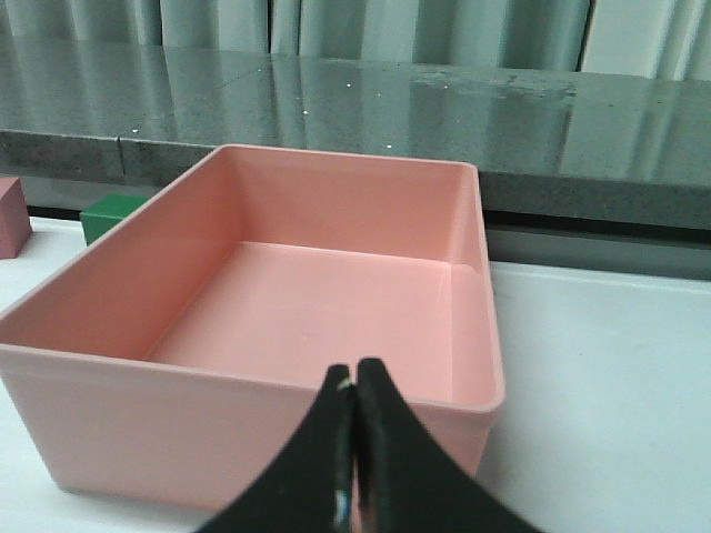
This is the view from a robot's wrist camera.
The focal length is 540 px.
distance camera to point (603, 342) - 42 centimeters
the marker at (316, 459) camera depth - No marker visible
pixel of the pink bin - (268, 434)
